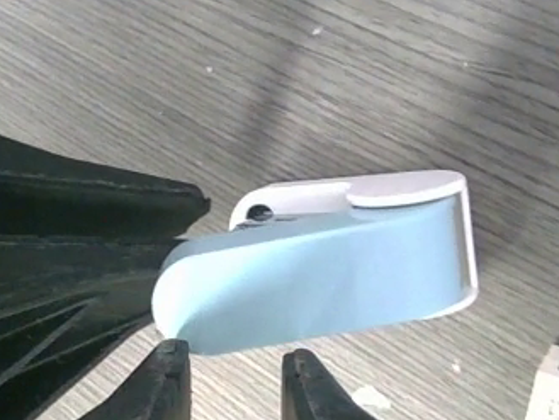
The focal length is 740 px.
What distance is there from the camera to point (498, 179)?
16.5cm

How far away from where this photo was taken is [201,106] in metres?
0.199

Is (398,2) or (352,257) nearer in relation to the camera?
(352,257)

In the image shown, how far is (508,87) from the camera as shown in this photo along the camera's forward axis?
6.26 inches

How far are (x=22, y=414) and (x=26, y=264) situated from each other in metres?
0.050

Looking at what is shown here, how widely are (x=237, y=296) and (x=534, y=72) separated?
76 mm

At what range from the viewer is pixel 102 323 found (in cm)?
16.8

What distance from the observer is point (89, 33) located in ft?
0.696

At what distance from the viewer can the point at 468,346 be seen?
17.8 cm

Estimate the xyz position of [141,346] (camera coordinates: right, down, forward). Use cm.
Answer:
(-4.5, 4.5, 23.7)

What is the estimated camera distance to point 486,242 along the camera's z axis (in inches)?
6.67

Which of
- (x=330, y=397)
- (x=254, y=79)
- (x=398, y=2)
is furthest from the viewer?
(x=254, y=79)

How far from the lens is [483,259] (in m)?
0.171

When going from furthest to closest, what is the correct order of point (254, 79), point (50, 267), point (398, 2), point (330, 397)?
point (254, 79) → point (398, 2) → point (50, 267) → point (330, 397)

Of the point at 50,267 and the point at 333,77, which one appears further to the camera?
the point at 333,77

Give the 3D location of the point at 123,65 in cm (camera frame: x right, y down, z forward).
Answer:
(-4.4, -4.0, 20.9)

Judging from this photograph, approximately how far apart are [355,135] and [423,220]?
3.9 centimetres

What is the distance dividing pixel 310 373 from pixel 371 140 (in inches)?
2.90

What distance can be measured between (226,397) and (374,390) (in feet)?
0.167

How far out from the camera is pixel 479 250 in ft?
0.560

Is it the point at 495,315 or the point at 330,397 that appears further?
the point at 495,315

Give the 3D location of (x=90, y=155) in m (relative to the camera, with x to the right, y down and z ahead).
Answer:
(-0.058, -0.016, 0.224)

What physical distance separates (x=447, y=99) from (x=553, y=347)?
6.0 centimetres
